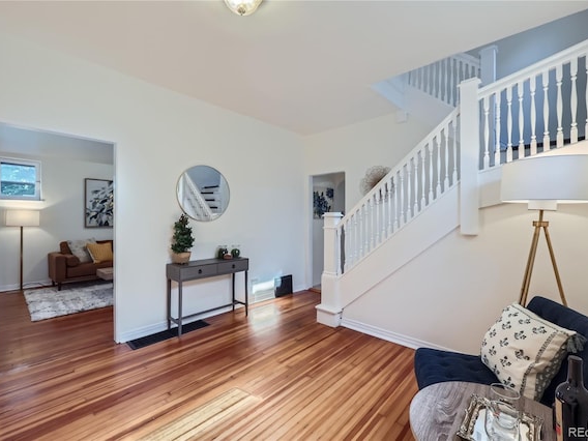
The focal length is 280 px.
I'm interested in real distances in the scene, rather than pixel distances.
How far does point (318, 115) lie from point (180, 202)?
7.37 feet

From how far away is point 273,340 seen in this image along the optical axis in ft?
9.89

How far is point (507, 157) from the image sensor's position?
2.28 meters

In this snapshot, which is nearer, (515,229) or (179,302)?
(515,229)

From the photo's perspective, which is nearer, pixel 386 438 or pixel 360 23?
pixel 386 438

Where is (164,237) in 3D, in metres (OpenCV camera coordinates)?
(-1.49, 0.20, 3.31)

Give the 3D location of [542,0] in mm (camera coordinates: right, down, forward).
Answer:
(1745, -1540, 1908)

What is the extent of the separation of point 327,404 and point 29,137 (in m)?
5.59

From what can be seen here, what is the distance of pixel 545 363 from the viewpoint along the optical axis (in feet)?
4.26

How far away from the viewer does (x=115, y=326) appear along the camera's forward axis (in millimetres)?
2992

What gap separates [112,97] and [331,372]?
11.1ft

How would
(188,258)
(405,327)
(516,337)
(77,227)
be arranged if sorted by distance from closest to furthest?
(516,337)
(405,327)
(188,258)
(77,227)

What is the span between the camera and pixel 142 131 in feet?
10.3

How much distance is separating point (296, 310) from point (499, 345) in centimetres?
273

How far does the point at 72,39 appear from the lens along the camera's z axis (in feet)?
8.07

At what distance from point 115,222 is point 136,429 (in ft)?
6.36

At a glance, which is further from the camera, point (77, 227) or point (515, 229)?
point (77, 227)

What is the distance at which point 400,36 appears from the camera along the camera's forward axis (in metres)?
2.32

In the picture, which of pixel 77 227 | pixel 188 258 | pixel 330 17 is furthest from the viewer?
pixel 77 227

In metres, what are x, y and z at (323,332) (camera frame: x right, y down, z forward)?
(0.34, 1.27, 3.18)

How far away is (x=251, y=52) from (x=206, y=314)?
10.0ft

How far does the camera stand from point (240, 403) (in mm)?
2008

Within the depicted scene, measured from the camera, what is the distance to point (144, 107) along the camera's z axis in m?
3.16
